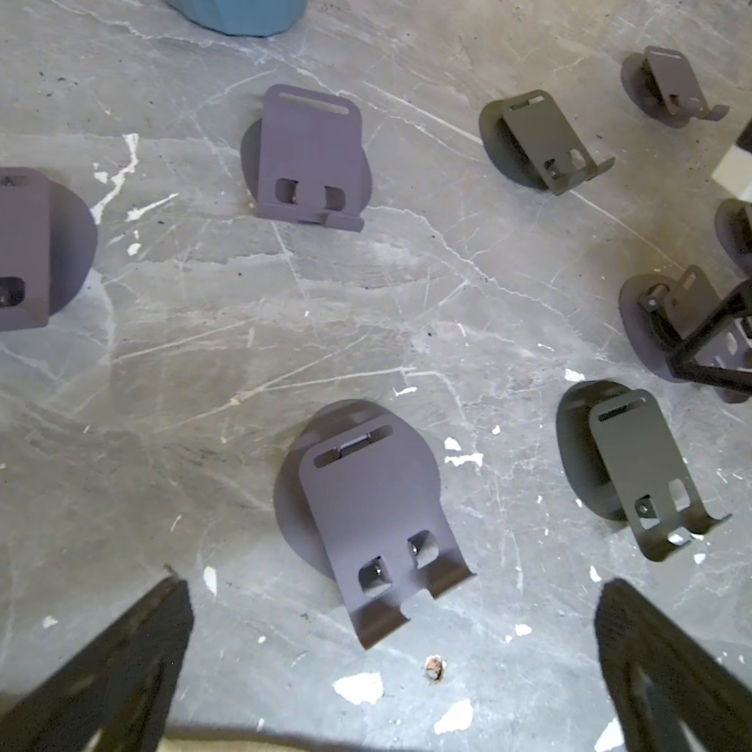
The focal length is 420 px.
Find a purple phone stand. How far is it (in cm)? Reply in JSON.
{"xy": [371, 516], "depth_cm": 19.6}
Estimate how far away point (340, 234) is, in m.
0.262
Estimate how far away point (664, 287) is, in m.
0.313
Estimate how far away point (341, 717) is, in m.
0.184
